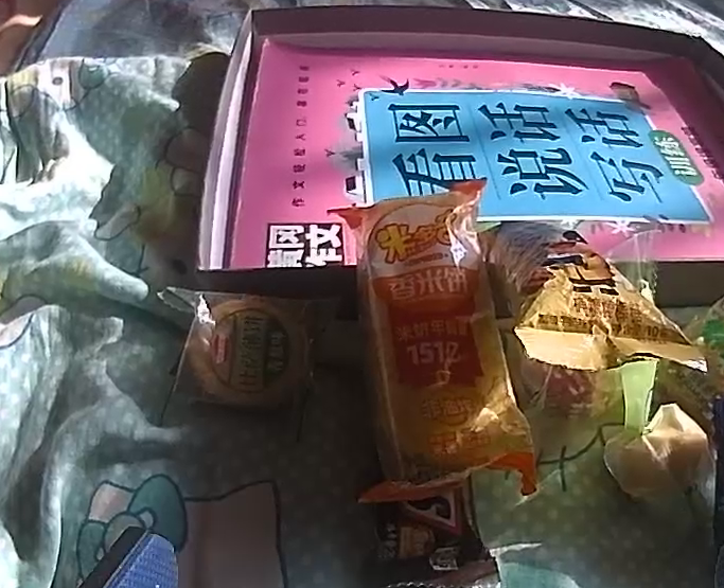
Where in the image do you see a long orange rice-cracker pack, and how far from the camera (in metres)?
(436, 343), 0.176 metres

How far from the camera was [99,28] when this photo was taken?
425 mm

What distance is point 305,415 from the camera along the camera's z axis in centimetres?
20.7

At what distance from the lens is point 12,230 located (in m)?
0.256

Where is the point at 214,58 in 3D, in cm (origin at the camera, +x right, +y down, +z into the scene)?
(-9.0, -13.9, 36.5)

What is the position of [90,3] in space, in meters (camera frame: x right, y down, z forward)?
(-0.217, -0.227, 0.447)

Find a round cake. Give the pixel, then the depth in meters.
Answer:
(245, 349), 0.199 meters

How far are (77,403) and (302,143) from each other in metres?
0.169

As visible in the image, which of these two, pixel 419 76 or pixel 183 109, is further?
pixel 419 76

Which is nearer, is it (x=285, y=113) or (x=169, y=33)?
(x=285, y=113)

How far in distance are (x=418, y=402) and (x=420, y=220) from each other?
54 mm

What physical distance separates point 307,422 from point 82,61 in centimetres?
25.7

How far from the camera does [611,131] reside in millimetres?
337

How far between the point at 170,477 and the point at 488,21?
1.070ft

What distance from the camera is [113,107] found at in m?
0.319

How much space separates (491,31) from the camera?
385 millimetres

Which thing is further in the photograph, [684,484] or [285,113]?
[285,113]

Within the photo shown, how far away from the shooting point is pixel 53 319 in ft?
0.741

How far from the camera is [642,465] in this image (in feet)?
0.602
